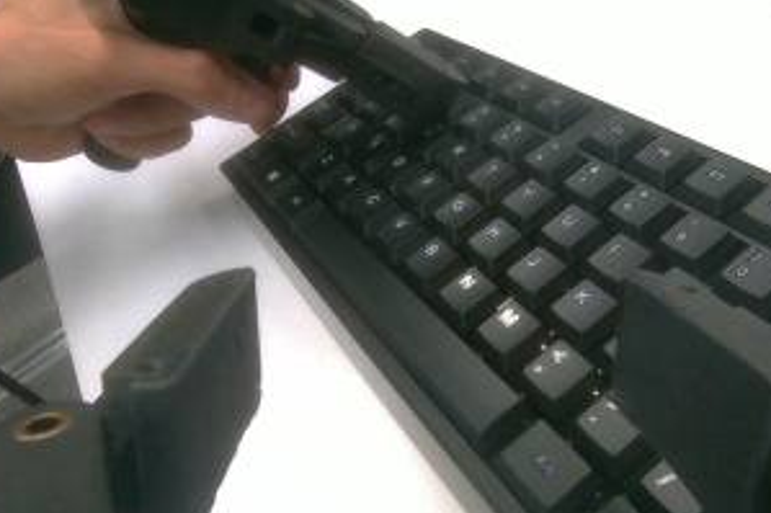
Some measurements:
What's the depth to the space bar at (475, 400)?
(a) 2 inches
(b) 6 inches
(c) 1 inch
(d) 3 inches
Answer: (b) 6 inches
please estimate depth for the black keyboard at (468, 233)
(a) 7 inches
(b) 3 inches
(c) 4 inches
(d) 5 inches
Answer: (a) 7 inches
